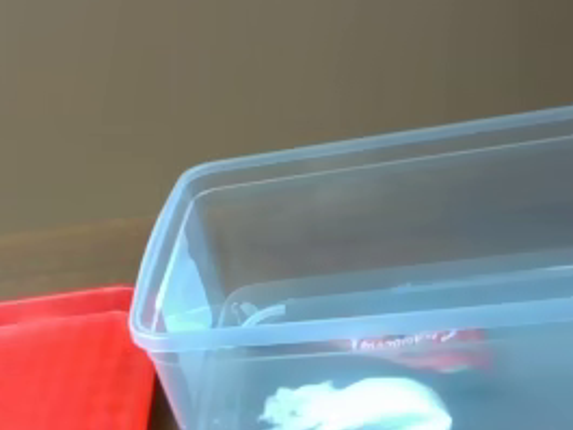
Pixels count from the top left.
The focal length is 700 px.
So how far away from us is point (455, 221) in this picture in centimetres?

Looks like 44.2 centimetres.

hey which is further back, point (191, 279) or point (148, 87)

The farther one is point (148, 87).

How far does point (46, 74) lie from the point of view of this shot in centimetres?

Around 58.2 centimetres.

